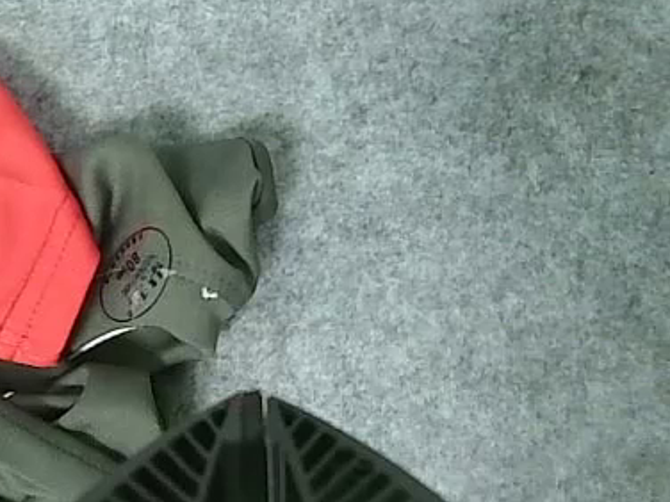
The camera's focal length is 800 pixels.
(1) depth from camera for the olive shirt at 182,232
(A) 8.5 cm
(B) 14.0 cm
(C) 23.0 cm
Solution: (C)
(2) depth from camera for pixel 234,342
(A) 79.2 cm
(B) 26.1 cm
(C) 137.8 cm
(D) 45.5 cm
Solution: (B)
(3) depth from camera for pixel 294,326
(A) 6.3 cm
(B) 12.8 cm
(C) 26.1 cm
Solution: (C)
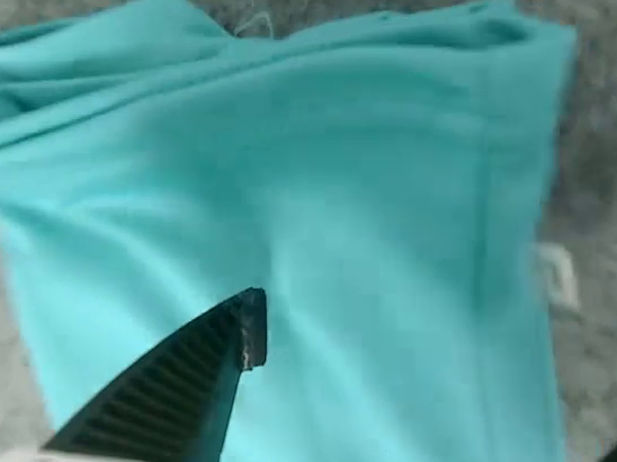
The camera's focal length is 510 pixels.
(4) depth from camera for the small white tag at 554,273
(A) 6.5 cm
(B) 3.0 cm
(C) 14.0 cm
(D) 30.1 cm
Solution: (C)
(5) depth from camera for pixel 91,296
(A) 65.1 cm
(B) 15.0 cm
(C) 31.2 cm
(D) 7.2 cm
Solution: (B)
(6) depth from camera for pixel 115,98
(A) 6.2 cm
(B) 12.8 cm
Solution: (B)
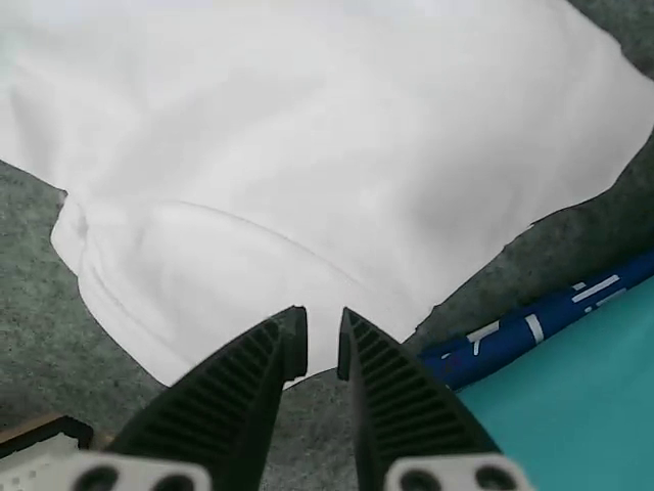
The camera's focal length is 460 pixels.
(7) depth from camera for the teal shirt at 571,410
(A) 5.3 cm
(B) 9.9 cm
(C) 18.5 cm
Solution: (C)
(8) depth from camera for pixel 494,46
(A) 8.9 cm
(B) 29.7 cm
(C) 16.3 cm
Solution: (C)
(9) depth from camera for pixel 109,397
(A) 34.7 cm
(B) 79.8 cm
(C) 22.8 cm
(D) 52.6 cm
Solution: (C)
